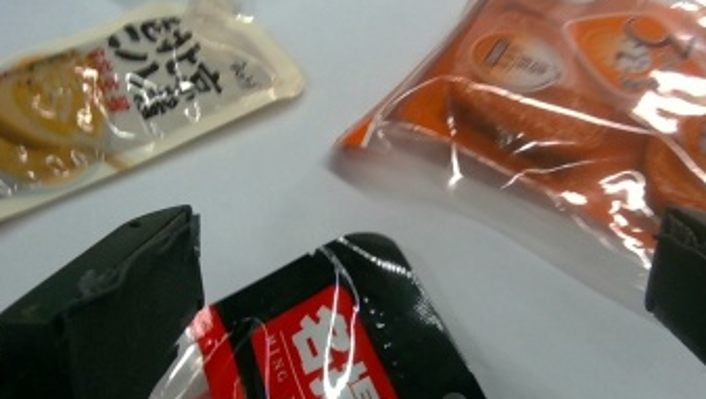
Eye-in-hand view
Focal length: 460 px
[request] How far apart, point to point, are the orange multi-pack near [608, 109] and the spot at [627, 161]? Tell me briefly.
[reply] Estimated: 21 mm.
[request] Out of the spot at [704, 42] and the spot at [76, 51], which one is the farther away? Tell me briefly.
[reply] The spot at [76, 51], I'd say.
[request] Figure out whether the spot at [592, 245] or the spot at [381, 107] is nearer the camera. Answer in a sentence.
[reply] The spot at [592, 245] sits closer.
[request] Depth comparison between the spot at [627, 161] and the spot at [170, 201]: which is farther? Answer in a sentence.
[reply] It's the spot at [170, 201].
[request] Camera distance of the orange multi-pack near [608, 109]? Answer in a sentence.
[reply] I'd say 160 mm.
